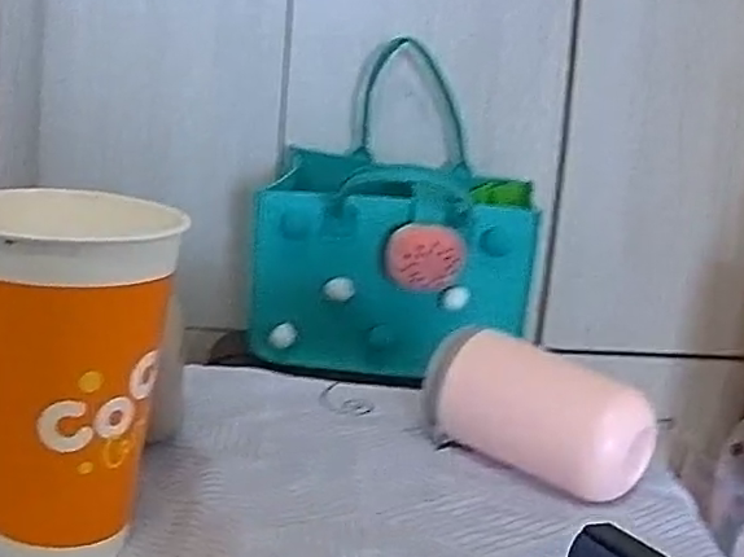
From the lens, the orange paper cup is about 31.0 cm away.
To fit around the pink tumbler, the fingers should spread 5.8 cm.
